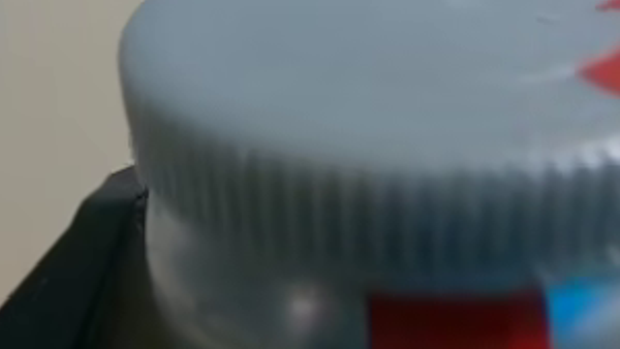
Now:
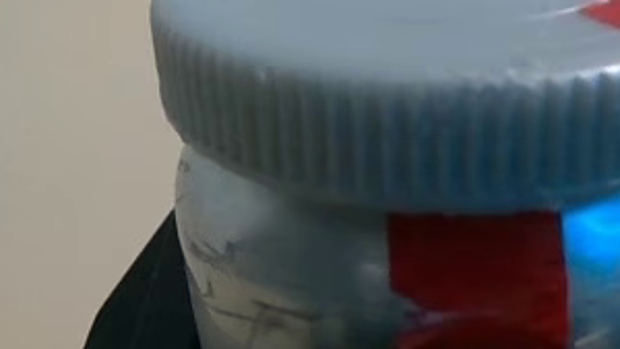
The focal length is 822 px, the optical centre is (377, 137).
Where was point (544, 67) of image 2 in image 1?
moved
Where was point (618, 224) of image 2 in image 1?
moved
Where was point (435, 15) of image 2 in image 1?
moved
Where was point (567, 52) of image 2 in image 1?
moved
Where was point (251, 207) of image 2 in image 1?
moved
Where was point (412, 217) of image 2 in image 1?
on the gripper
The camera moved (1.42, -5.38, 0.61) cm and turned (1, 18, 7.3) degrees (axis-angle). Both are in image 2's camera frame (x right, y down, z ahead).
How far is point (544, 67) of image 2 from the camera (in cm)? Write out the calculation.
Same point in image 1: it moved, so can't triangulate
Depth ≈ 6.0 cm
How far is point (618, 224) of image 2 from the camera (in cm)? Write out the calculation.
Same point in image 1: it moved, so can't triangulate
Depth ≈ 6.6 cm
